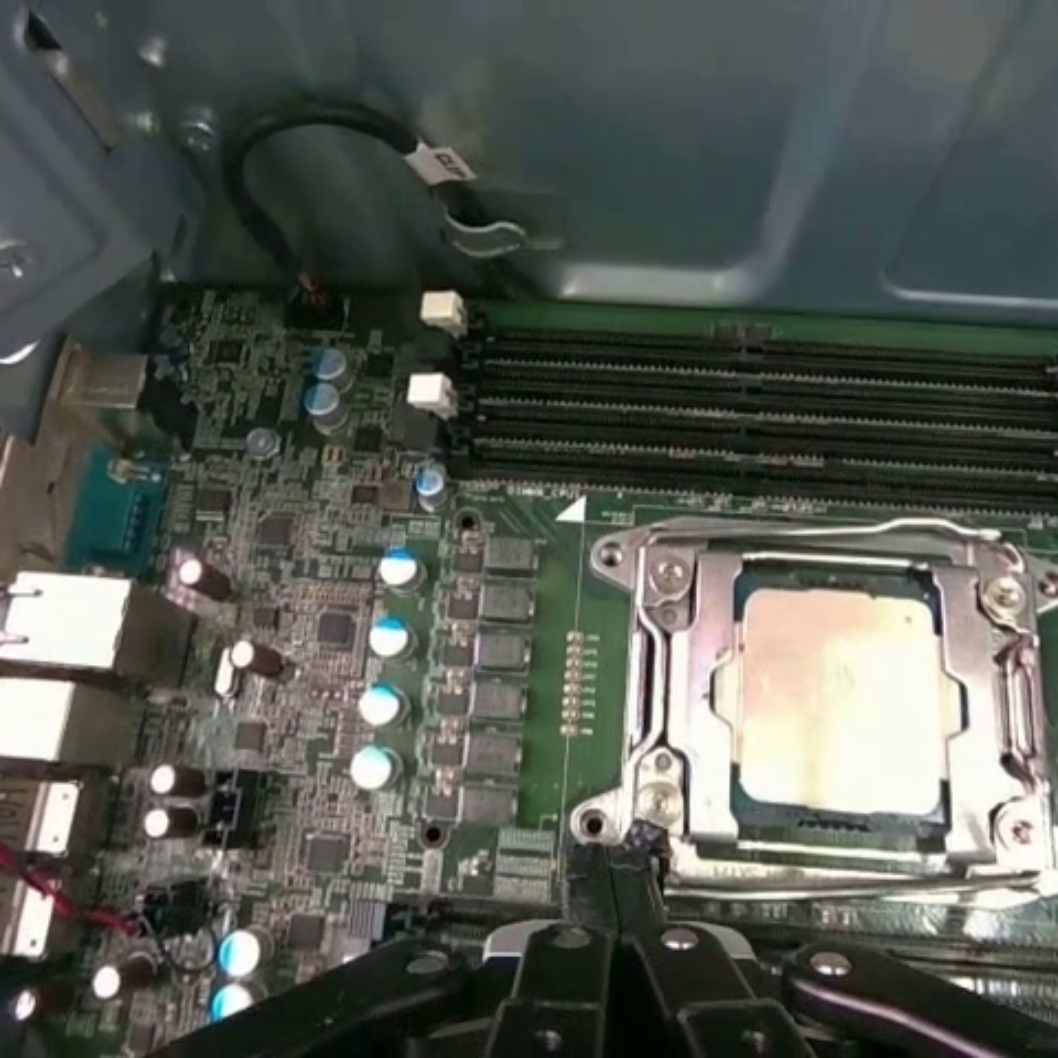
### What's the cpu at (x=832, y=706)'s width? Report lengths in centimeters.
4 cm

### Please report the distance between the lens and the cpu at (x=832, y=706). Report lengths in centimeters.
17 cm

